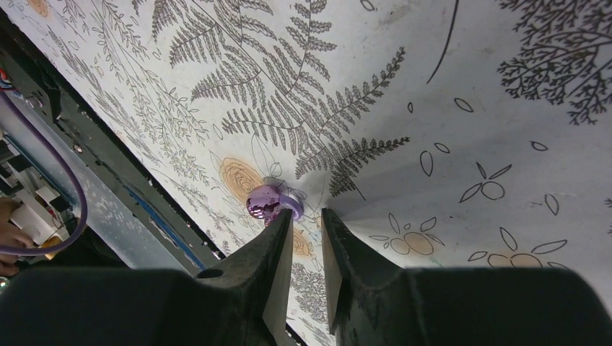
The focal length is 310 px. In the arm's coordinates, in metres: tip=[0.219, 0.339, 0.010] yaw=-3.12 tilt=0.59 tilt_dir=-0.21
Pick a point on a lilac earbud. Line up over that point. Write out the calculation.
Lilac earbud: pixel (266, 201)
Spot straight below the gripper: (314, 206)
Offset right in the image ~ -0.023 m
Offset up in the image ~ -0.002 m
Image right, in the arm's axes = (cos(yaw), sin(yaw)) = (cos(-3.12), sin(-3.12)) = (-1.000, -0.022)
Image up, in the arm's axes = (-sin(yaw), cos(yaw)) = (0.022, -1.000)
Move = offset right * image right + offset up * image up = -0.023 * (-1.000, -0.022) + (-0.002) * (0.022, -1.000) = (0.023, 0.003) m
Goal = tip + move = (0.219, 0.339) + (0.023, 0.003) = (0.242, 0.342) m
Distance to move = sqrt(0.023**2 + 0.003**2) = 0.023 m
Lined up to begin with (within 0.02 m)? 0.023 >= 0.02, so no
